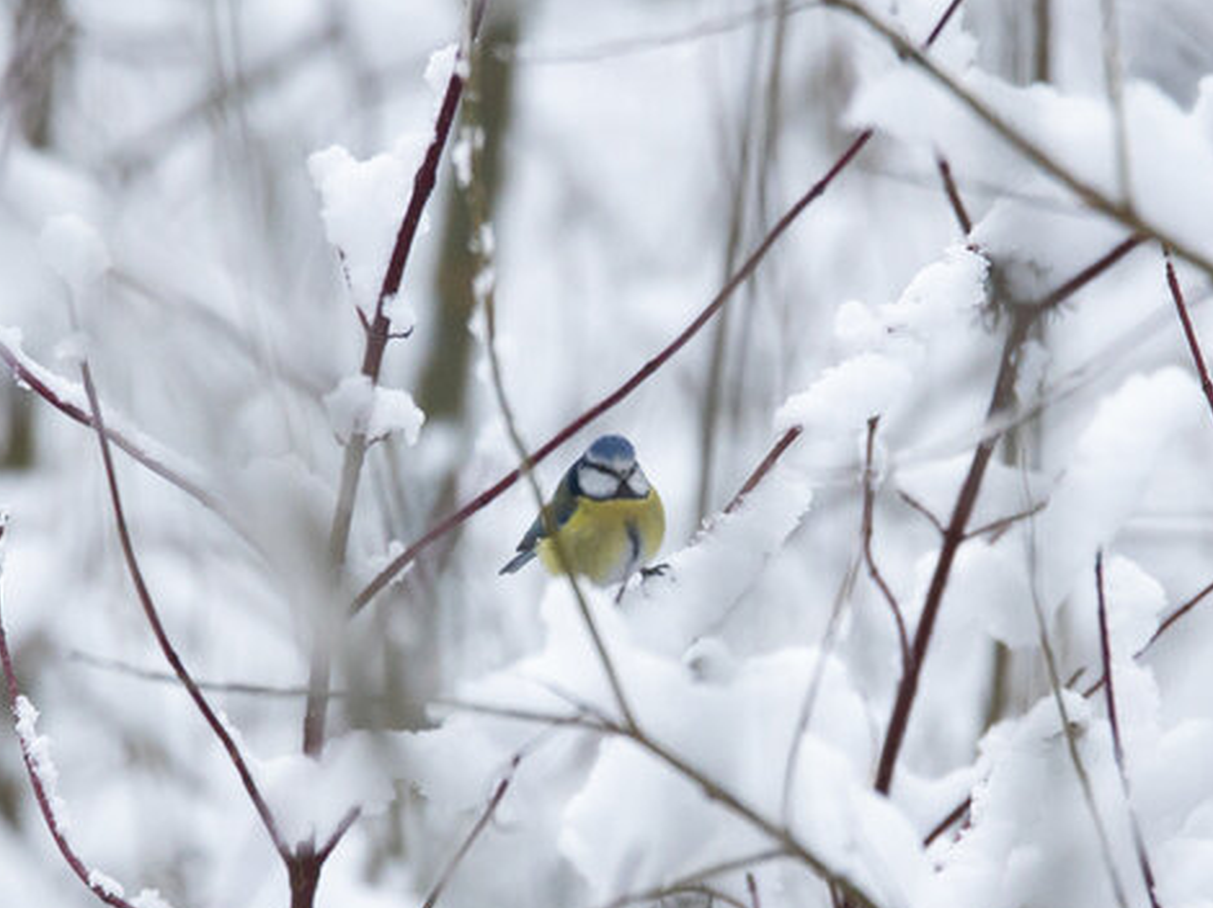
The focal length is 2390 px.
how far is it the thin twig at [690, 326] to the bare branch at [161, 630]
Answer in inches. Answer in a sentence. I get 11.5 inches.
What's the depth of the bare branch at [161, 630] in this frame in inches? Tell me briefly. Estimated at 44.9 inches.
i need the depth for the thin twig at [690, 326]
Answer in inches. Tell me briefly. About 44.6 inches from the camera.
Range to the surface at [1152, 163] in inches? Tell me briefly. Roughly 40.7 inches from the viewpoint.
